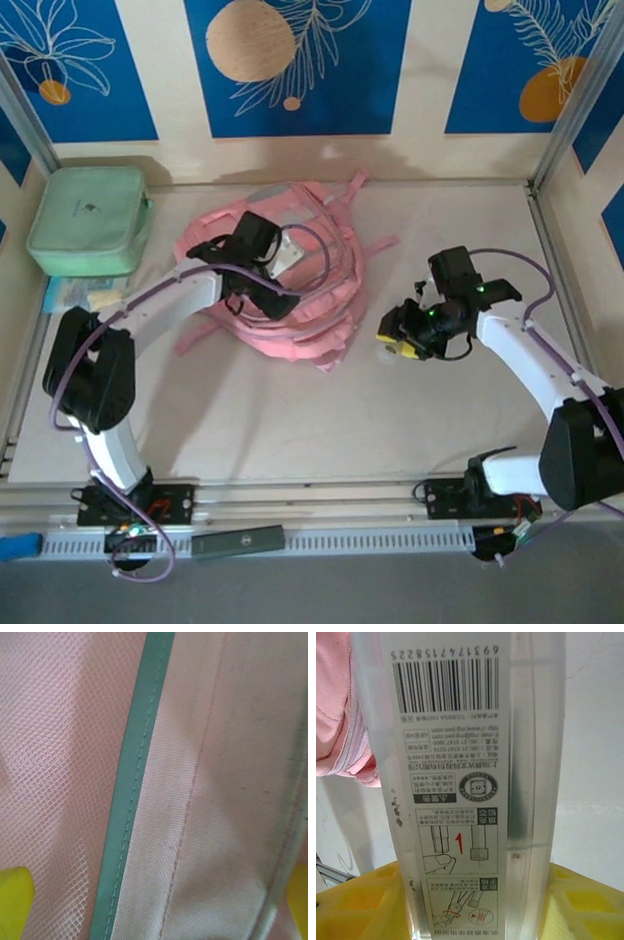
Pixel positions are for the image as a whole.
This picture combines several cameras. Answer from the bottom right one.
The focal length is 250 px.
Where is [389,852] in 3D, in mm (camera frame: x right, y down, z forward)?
(-129, 107, 404)

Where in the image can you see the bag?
[320,702]

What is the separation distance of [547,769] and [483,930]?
0.056 metres

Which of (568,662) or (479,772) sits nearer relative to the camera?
(479,772)

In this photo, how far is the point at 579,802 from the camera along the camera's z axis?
18.0 cm

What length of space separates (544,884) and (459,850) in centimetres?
2.7

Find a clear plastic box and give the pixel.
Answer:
[454, 760]

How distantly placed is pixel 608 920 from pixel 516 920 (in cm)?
3.0

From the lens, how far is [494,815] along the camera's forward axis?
0.067m

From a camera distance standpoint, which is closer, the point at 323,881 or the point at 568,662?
the point at 568,662

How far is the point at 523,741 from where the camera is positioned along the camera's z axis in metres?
0.062

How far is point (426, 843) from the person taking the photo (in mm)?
71

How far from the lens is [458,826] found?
2.70 inches

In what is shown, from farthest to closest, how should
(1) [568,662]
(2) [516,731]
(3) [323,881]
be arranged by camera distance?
(3) [323,881], (1) [568,662], (2) [516,731]

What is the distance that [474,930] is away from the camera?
0.267 ft

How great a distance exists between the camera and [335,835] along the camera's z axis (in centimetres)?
53.1

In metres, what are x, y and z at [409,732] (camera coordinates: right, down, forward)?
(-0.015, -0.013, 0.061)

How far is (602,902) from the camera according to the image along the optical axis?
65mm

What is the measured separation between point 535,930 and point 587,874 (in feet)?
0.491
